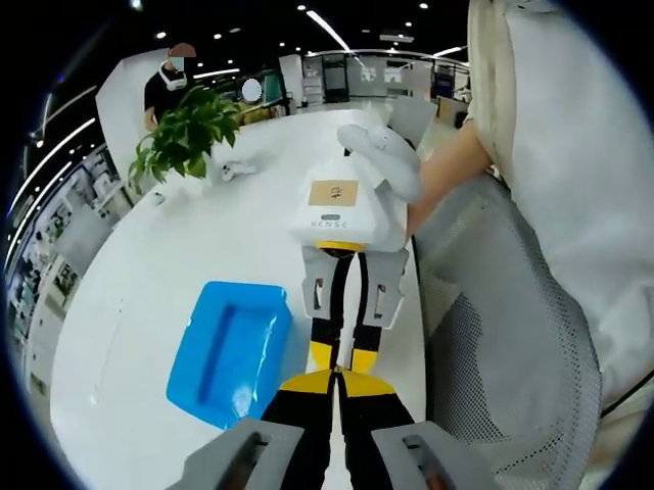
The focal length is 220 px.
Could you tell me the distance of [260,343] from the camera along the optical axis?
245 millimetres

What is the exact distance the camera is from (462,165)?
0.20 meters

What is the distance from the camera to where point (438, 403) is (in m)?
0.21

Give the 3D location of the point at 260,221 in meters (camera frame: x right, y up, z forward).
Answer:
(-0.161, 0.091, 0.416)

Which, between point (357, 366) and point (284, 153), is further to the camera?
point (284, 153)

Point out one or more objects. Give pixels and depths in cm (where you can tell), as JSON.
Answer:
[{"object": "potted plant", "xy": [184, 128], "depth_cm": 35.2}, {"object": "mesh office chair", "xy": [501, 337]}, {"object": "long white table", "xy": [204, 255], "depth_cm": 36.4}]

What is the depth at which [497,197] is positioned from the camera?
0.698 feet

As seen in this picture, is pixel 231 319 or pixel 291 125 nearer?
pixel 231 319

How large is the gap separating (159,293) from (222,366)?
0.760ft

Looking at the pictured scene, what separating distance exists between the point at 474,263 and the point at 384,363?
17.3 centimetres

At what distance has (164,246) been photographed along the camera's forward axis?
40.4 cm

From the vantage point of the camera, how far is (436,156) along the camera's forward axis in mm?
210

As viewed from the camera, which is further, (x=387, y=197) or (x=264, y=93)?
(x=264, y=93)

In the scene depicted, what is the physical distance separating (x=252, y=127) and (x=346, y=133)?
5.019 feet

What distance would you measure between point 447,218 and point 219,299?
0.35 metres

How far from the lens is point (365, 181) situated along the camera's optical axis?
0.10 metres

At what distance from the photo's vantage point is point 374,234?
10.1cm

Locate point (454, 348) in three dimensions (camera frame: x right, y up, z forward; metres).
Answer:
(0.150, -0.108, 0.236)
